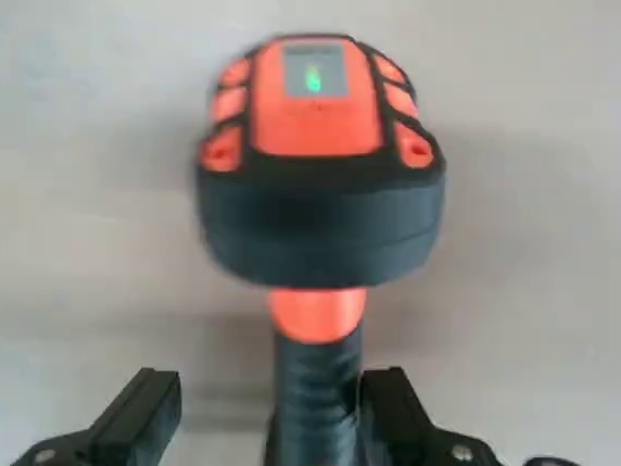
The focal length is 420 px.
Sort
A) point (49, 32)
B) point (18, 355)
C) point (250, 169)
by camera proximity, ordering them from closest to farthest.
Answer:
point (250, 169), point (49, 32), point (18, 355)

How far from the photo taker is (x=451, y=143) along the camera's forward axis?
0.18 m

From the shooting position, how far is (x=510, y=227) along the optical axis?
0.20 m

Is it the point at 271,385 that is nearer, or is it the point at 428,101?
the point at 428,101

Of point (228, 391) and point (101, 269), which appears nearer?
point (101, 269)

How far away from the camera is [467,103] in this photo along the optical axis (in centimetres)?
17.9

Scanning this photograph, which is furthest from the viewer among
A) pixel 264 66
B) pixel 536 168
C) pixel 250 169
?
pixel 536 168

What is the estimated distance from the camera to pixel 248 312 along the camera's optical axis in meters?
0.21

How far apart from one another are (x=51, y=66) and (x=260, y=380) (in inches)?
6.83

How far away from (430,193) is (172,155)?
12.2 cm

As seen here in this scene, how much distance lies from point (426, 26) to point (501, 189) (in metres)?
0.08

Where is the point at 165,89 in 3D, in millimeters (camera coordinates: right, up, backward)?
(-60, 59, -173)

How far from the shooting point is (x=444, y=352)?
0.711ft

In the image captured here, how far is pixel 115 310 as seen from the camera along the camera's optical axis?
204 millimetres

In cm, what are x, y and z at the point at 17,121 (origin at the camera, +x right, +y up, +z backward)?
(-12.4, 4.8, -17.5)

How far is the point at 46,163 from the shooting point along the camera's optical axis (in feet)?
0.59

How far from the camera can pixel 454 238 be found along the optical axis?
19.7 cm

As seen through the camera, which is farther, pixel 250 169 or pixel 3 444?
pixel 3 444

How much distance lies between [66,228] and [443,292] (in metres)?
0.18

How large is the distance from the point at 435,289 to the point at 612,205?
0.09 meters

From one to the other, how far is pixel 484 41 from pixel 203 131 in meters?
0.12

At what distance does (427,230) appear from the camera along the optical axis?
0.11 meters

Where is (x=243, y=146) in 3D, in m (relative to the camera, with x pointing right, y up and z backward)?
(-0.017, 0.023, -0.110)
